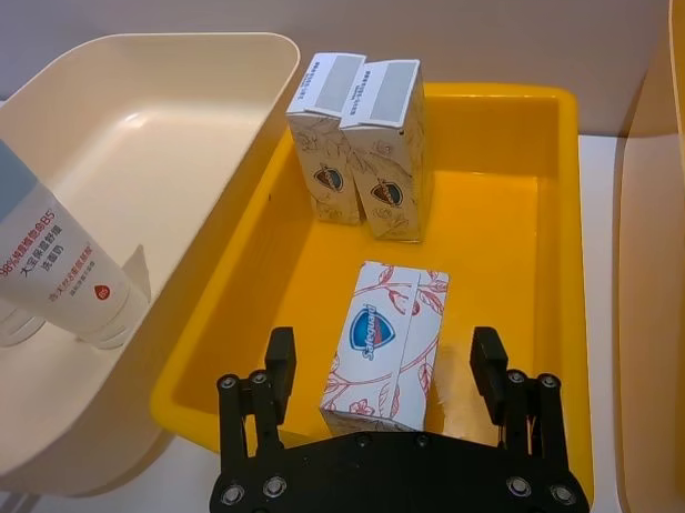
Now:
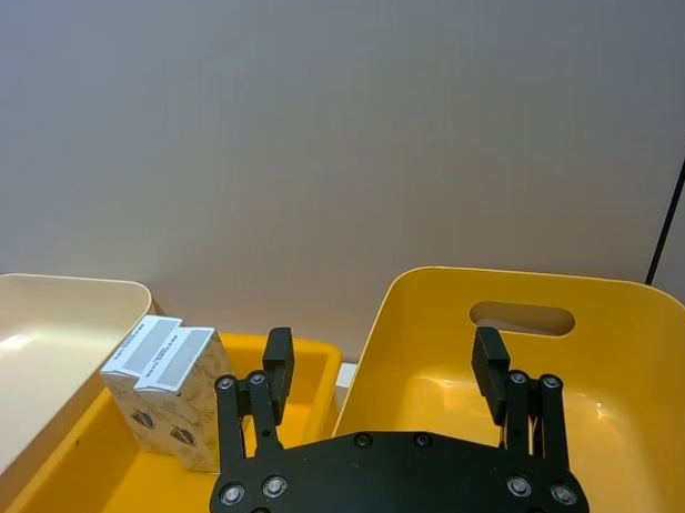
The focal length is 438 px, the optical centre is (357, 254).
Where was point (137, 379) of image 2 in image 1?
[337, 118]
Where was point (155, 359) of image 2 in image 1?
[353, 96]
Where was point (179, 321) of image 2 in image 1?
[363, 57]
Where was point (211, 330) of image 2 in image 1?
[416, 62]
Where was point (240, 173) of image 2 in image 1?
out of view
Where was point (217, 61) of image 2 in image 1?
out of view
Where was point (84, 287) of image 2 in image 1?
[207, 45]
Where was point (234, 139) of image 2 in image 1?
out of view
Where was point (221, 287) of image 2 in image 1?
[385, 30]
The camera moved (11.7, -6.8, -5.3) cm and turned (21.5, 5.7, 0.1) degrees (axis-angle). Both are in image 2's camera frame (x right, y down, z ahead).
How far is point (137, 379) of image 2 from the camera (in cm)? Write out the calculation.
Same point in image 1: (337, 118)
Lens distortion: small
With the camera's turn undone = (337, 118) rotated by (-21.5, -5.7, -0.1) degrees = (294, 286)
Shift in x = 294 - 137 = 157 px
Pixels from centre = 294 - 357 = -63 px
Depth = (focal length * move right - pixels from centre * move ahead) / shift = (438 * 11.7 - (-63) * (-5.3)) / 157 = (5124.6 - 333.9) / 157 = 4790.7 / 157 = 30.5 cm
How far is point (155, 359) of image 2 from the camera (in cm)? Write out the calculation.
Same point in image 1: (353, 96)
Lens distortion: small
With the camera's turn undone = (353, 96) rotated by (-21.5, -5.7, -0.1) degrees = (310, 267)
Shift in x = 310 - 155 = 155 px
Pixels from centre = 310 - 357 = -47 px
Depth = (focal length * move right - pixels from centre * move ahead) / shift = (438 * 11.7 - (-47) * (-5.3)) / 155 = (5124.6 - 249.1) / 155 = 4875.5 / 155 = 31.5 cm
